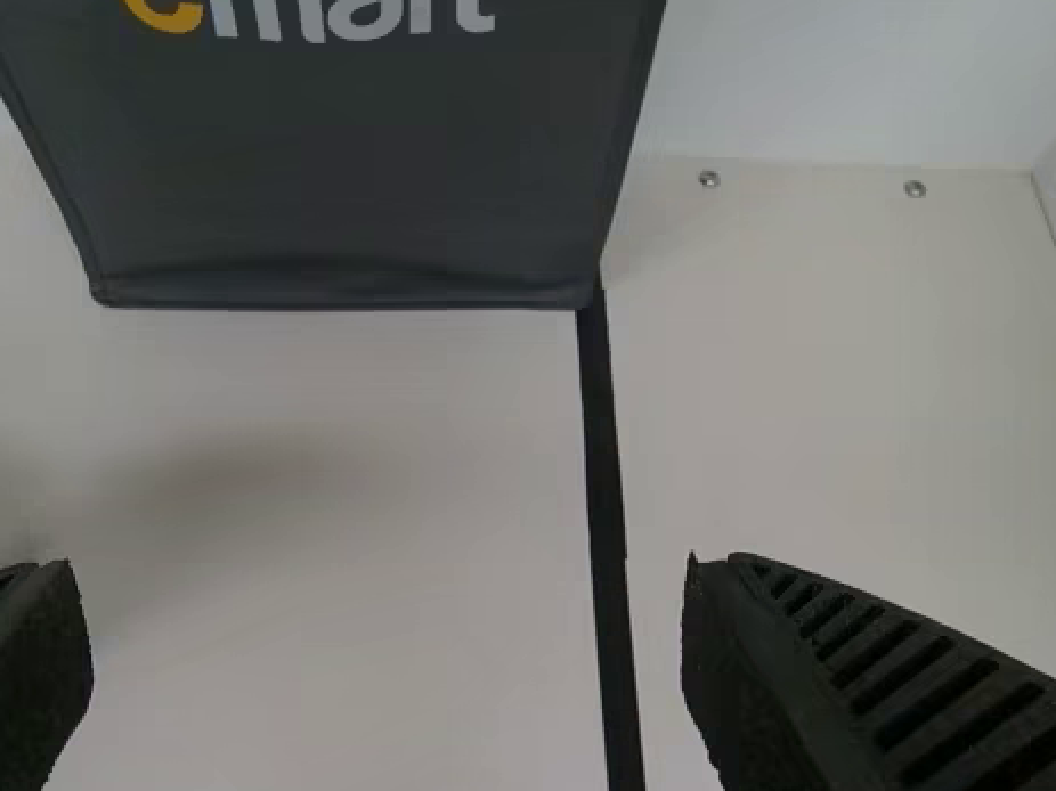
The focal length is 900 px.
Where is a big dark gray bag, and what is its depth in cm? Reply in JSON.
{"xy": [302, 144], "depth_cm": 41.8}
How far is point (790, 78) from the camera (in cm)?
54.4
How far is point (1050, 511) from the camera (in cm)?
49.9
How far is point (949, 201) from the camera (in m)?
0.595
